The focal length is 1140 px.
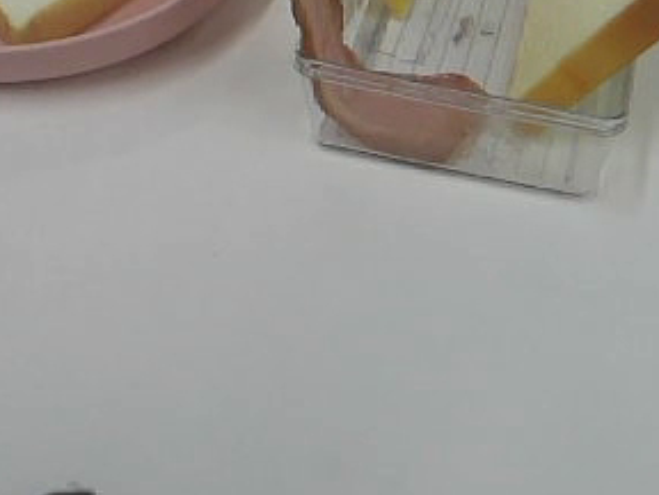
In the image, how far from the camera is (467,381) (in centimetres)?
40.7

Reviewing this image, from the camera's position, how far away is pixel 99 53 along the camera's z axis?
0.491 metres

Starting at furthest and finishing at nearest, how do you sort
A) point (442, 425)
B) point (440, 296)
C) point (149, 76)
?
point (149, 76) > point (440, 296) > point (442, 425)

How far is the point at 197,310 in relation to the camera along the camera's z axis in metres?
0.429

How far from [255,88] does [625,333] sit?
0.194 m

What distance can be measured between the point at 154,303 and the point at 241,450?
7.1cm

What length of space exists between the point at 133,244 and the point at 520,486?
174 millimetres

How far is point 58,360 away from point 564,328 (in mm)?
181

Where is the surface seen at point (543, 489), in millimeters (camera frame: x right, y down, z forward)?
(72, 81, 378)

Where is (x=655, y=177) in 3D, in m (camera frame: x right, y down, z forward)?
(0.137, -0.030, 0.470)

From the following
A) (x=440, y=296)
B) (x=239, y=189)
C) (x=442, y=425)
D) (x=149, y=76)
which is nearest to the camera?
(x=442, y=425)

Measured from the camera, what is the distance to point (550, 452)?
0.387 meters

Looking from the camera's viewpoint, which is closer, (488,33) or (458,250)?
(458,250)

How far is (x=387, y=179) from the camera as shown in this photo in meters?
0.470

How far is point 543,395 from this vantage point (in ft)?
1.321

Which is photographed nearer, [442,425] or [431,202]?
[442,425]

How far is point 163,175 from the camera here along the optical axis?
47.2 cm

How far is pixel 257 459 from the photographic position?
1.277ft

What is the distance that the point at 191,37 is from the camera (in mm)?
526

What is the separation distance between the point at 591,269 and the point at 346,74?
0.122m

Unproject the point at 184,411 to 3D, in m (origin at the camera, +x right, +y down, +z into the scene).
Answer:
(-0.049, 0.056, 0.402)

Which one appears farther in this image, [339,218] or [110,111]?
[110,111]

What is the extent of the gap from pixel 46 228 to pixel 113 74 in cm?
8.7
